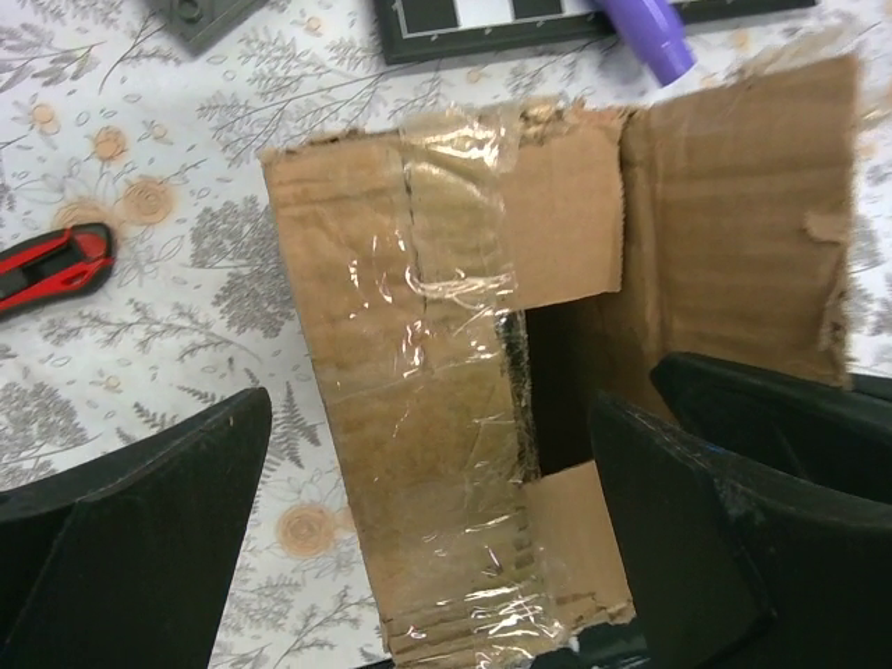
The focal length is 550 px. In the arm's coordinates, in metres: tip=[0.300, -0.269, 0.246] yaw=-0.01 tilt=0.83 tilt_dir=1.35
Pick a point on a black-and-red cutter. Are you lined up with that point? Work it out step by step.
Black-and-red cutter: at (66, 264)
Spot straight below the gripper: (430, 405)
Gap right in the image ≈ -0.173 m
Gap up in the image ≈ 0.049 m
Image right, in the arm's axes = (cos(yaw), sin(yaw)) = (cos(-0.01), sin(-0.01)) = (1.000, -0.010)
Image up, in the arm's axes = (-sin(yaw), cos(yaw)) = (0.010, 1.000)
Move = gap right · image right + gap up · image up = -0.173 · (1.000, -0.010) + 0.049 · (0.010, 1.000) = (-0.173, 0.051) m
Goal = tip + move = (0.300, -0.269) + (-0.173, 0.051) = (0.127, -0.218) m
Length of the move = √((-0.173)² + 0.051²) = 0.180 m
Lined up (within 0.02 m)? 0.180 ≥ 0.02, so no
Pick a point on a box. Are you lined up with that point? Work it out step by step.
Box: at (435, 230)
Spot straight below the gripper: (430, 405)
Gap right in the image ≈ 0.001 m
Gap up in the image ≈ 0.047 m
Image right, in the arm's axes = (cos(yaw), sin(yaw)) = (cos(-0.01), sin(-0.01)) = (1.000, -0.010)
Image up, in the arm's axes = (-sin(yaw), cos(yaw)) = (0.010, 1.000)
Move = gap right · image right + gap up · image up = 0.001 · (1.000, -0.010) + 0.047 · (0.010, 1.000) = (0.001, 0.047) m
Goal = tip + move = (0.300, -0.269) + (0.001, 0.047) = (0.301, -0.222) m
Length of the move = √(0.001² + 0.047²) = 0.047 m
Lined up (within 0.02 m)? 0.047 ≥ 0.02, so no
